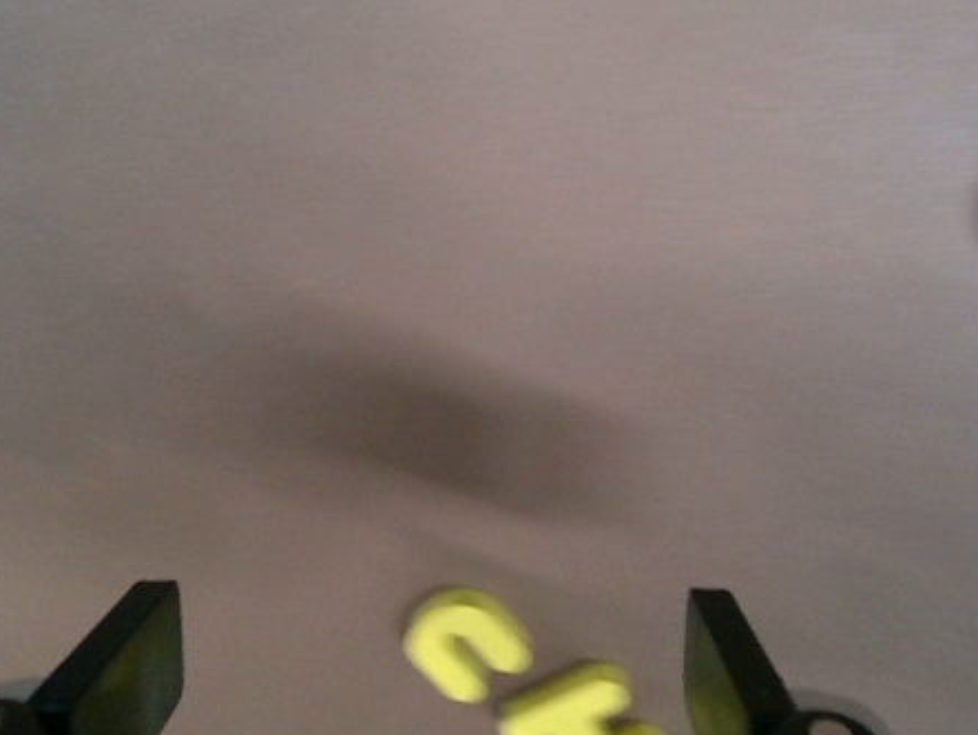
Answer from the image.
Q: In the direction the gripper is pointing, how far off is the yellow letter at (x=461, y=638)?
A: 0.049 metres.
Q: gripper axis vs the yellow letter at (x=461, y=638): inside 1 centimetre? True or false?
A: False
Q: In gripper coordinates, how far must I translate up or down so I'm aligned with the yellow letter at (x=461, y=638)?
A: 0.026 metres down.
